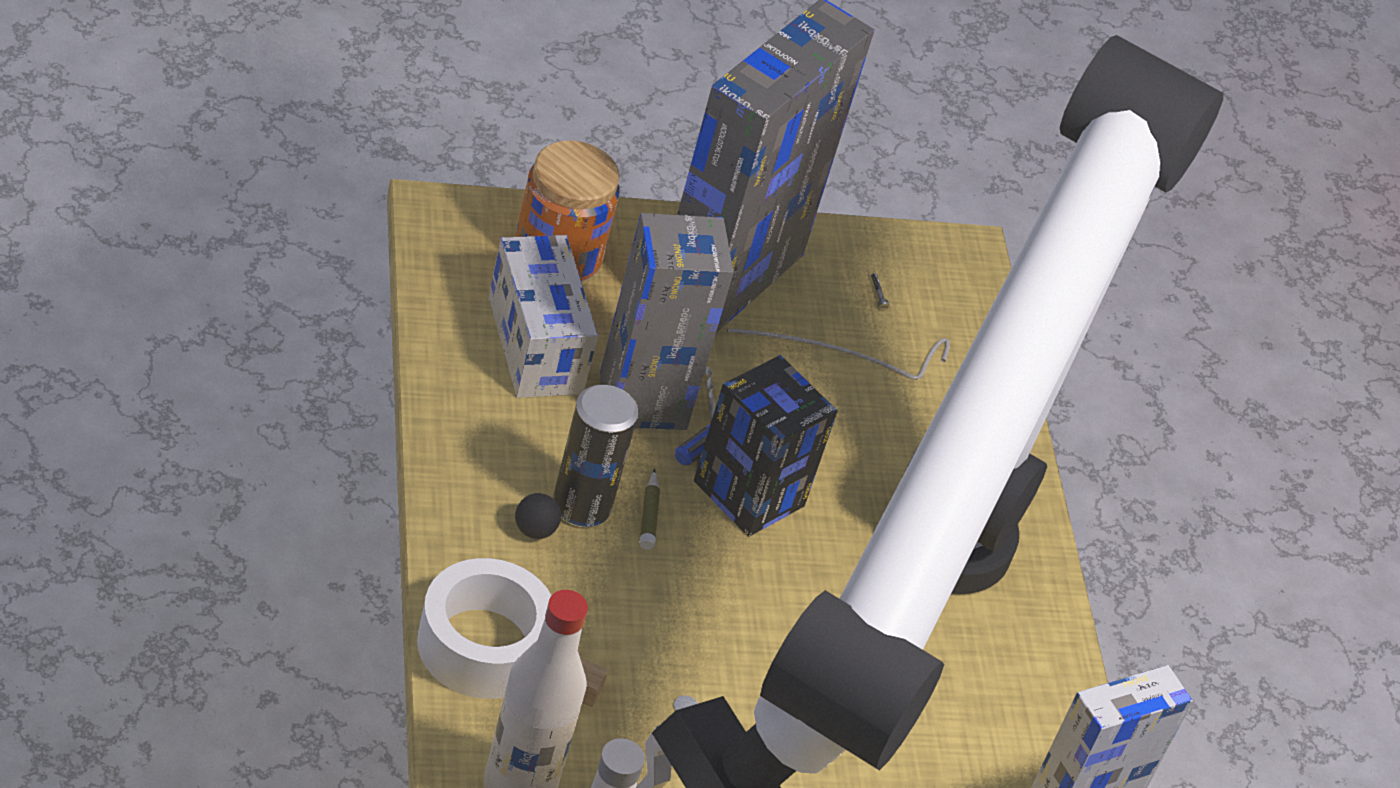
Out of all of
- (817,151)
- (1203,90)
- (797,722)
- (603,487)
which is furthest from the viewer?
(817,151)

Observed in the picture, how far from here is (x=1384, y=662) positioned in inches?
139.53

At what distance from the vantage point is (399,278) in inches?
108.29

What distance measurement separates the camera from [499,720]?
232.7cm

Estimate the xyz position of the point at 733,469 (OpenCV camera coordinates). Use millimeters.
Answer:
(29, 66, 2597)

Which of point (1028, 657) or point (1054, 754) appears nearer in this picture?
point (1054, 754)

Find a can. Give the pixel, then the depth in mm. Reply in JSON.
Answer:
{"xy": [595, 455], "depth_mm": 2518}

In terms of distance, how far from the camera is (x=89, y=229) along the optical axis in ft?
11.812

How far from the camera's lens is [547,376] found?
8.747 feet

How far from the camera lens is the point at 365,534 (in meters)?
3.365

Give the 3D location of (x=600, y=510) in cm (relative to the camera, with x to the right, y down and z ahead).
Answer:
(-8.6, 10.1, 257.4)

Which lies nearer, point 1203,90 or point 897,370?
point 1203,90

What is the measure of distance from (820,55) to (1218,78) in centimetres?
173.7

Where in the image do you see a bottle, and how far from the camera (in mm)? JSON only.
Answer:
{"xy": [541, 702], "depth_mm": 2272}

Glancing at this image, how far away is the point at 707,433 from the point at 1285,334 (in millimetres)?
1454

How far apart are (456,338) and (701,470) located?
264mm

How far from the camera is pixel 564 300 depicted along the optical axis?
8.735 ft

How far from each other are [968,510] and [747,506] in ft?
1.574

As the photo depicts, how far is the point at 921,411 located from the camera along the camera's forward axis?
276.9 cm
